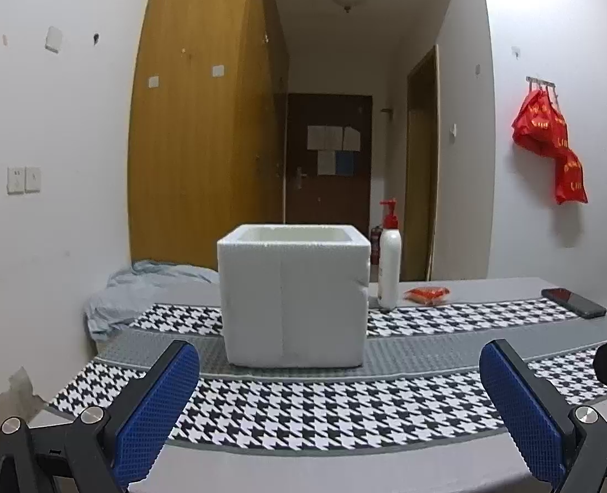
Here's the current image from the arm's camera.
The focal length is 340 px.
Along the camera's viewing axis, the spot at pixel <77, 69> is 1.0 meters out.
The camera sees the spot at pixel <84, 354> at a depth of 1.2 meters.
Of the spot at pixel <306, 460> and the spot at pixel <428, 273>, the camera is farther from the spot at pixel <428, 273>.
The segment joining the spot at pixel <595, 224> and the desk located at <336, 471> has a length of 2.1 meters.
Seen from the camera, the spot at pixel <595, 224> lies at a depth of 1.4 meters.
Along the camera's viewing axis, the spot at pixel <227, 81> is 1.5 meters out.
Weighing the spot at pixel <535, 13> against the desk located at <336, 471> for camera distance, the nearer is the desk located at <336, 471>.
